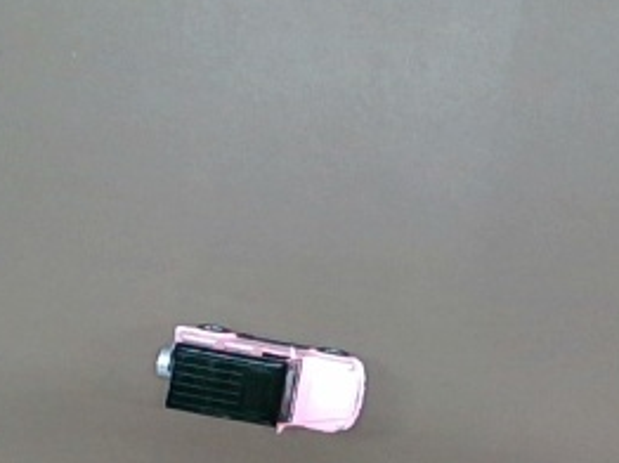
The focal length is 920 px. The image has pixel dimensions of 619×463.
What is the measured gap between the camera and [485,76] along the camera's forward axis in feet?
1.95

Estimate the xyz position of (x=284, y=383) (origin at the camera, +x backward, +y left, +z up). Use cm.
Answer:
(-56.3, 1.5, -9.5)

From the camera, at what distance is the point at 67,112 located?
60.5 centimetres

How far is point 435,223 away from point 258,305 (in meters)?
0.13

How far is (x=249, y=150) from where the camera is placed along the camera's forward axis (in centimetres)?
60.2

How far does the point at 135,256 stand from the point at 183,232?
3.5 cm

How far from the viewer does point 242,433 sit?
611 millimetres

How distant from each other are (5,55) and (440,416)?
36.4cm

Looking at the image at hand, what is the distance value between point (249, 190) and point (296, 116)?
5.5 cm

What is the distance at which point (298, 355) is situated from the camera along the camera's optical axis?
1.900 ft

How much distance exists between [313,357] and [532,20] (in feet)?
0.83

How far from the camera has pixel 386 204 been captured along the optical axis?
1.969ft

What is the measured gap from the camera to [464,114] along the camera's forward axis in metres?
0.59

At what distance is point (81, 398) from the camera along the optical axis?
61.4cm

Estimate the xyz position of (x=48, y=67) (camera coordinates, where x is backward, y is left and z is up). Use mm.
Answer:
(-604, 164, 101)

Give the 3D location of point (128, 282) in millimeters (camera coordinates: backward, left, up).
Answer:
(-609, 118, -35)

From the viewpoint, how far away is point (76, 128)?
0.60m

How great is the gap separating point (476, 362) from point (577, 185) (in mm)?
133
